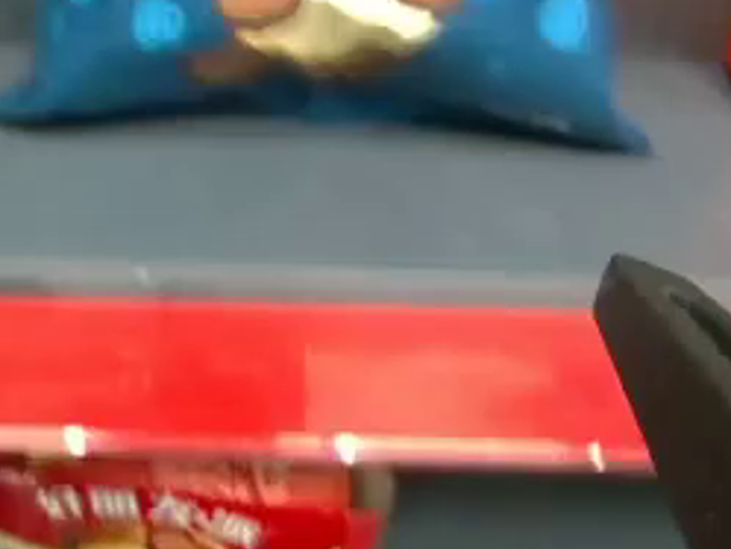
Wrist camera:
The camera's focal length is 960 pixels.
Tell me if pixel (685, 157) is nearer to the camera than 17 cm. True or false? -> false
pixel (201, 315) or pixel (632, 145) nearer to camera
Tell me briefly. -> Between pixel (632, 145) and pixel (201, 315), the nearer to the camera turns out to be pixel (201, 315).
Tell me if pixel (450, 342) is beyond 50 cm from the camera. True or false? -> false
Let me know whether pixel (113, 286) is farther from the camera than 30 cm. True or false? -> false
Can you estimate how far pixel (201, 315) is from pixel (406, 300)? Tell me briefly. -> The straight-line distance between pixel (406, 300) and pixel (201, 315) is 5.4 cm.
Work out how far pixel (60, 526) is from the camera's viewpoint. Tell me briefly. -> The camera sees pixel (60, 526) at a depth of 56.0 cm.
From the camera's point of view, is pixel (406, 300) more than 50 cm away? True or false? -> false
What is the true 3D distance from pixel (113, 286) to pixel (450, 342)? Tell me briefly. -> The distance of pixel (113, 286) from pixel (450, 342) is about 8.9 cm.
